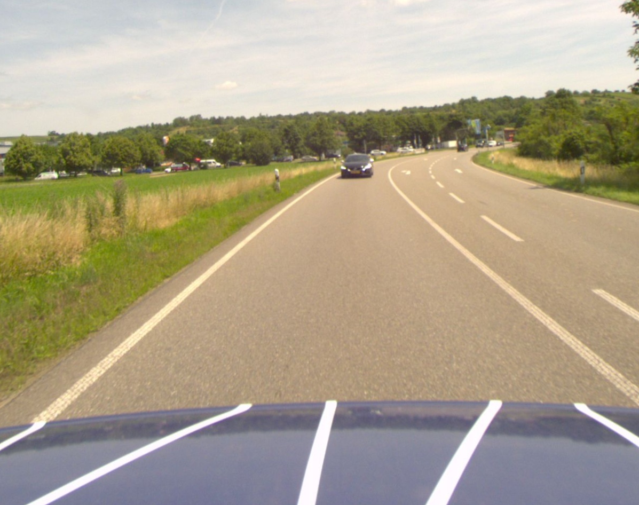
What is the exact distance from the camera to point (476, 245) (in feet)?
27.4

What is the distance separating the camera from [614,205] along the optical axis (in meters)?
13.2

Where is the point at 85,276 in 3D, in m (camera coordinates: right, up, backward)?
(-3.00, -0.26, -6.50)

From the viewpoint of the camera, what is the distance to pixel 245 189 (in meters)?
17.8

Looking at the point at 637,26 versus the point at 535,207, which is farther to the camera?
the point at 637,26

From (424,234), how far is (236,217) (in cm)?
542

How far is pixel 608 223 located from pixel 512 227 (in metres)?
2.08

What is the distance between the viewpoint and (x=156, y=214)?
1240 centimetres

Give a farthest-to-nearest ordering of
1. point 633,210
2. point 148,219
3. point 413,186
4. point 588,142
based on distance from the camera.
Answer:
point 588,142 → point 413,186 → point 633,210 → point 148,219

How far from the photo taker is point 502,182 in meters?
22.1

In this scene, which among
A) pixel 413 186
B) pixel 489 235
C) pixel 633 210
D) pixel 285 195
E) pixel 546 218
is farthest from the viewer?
pixel 413 186

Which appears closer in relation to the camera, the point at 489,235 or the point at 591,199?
the point at 489,235

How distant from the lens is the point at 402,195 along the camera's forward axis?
1779cm

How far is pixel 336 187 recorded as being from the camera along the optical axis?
2243 centimetres

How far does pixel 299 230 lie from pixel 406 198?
6.82m

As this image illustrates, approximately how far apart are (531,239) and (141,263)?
660 cm

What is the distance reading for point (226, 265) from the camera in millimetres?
7719

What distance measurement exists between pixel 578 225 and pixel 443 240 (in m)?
3.33

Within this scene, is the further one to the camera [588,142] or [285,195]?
[588,142]

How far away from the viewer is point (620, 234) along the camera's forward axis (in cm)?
891

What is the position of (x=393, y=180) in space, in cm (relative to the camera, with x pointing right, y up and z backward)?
(400, 392, -2570)

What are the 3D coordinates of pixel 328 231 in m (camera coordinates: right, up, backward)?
(0.20, 0.49, -10.38)

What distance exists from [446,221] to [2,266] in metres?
8.53
